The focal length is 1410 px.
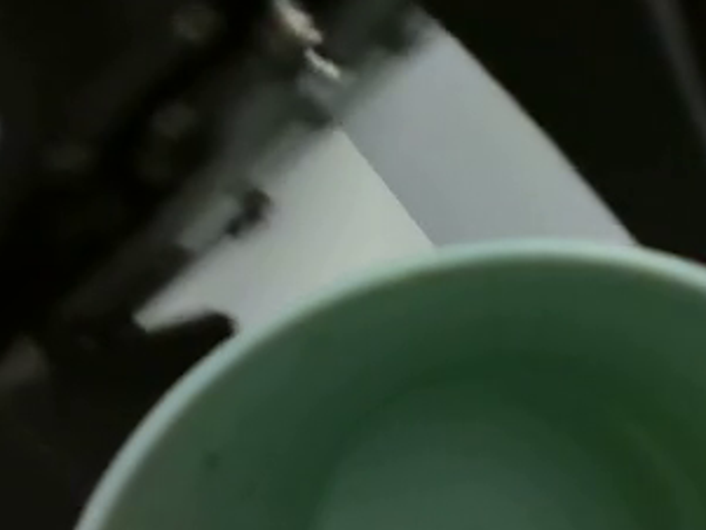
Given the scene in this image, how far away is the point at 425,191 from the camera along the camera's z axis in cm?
107.4

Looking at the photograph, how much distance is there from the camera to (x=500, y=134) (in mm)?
1047

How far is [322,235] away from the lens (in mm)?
907

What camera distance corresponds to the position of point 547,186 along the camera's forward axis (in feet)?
3.473

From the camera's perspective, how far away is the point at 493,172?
1059 mm

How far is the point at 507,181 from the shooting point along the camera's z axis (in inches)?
41.72

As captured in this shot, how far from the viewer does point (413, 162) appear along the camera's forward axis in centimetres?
106.6

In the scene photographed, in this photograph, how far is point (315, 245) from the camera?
35.20 inches
